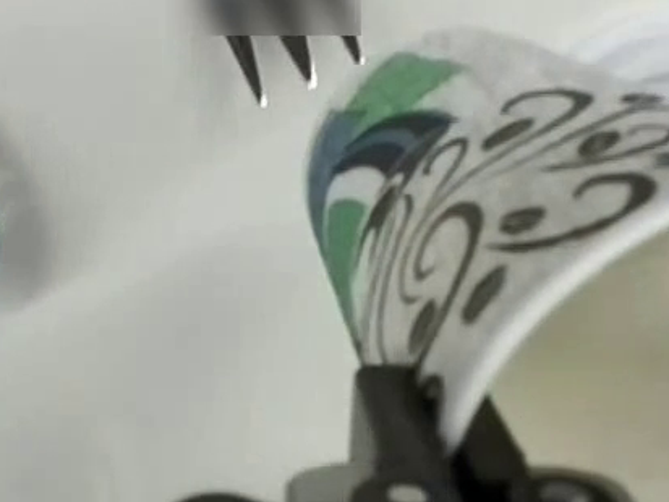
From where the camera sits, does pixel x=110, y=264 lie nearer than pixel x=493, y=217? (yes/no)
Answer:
no
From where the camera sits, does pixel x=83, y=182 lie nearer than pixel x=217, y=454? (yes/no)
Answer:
yes
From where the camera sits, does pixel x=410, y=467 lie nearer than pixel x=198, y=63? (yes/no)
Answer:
yes
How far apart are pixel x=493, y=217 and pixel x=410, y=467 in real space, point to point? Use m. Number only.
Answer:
0.04
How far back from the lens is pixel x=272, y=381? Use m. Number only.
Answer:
0.42
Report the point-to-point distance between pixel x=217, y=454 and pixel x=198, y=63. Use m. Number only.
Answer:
0.15
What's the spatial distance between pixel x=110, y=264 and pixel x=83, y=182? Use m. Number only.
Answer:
0.03
